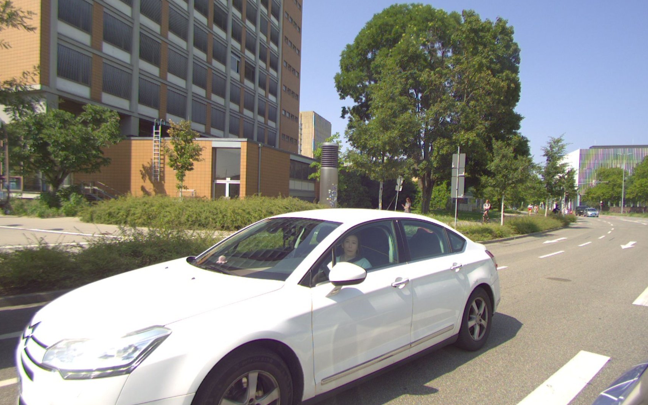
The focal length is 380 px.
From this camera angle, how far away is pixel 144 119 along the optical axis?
103 feet

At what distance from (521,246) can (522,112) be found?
2002 cm

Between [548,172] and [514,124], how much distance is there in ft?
14.6

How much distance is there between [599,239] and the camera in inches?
755

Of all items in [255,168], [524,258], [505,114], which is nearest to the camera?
[524,258]

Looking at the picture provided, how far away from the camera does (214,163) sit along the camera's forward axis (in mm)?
25177

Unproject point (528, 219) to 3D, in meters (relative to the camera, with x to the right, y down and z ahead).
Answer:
(12.78, 1.06, 24.18)

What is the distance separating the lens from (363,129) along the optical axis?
494 inches

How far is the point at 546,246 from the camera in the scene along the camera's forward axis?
50.0ft

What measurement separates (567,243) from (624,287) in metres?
10.6

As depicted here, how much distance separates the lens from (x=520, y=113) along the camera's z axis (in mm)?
30318

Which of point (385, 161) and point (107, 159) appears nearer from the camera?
point (385, 161)

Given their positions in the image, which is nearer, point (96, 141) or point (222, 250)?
point (222, 250)

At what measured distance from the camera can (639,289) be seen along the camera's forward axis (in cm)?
724

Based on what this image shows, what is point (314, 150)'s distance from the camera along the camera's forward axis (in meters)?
24.1

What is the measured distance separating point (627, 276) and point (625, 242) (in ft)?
35.9

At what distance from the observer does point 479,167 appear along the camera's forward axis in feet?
112

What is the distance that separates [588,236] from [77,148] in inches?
1129

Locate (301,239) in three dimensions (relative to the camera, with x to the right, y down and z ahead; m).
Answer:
(-0.27, 0.42, 4.47)

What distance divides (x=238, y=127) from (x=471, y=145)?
2777 centimetres

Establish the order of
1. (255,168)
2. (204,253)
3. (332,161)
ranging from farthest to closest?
1. (255,168)
2. (332,161)
3. (204,253)

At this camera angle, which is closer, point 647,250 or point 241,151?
point 647,250

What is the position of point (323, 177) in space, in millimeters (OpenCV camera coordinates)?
(-62, -1264, 19555)
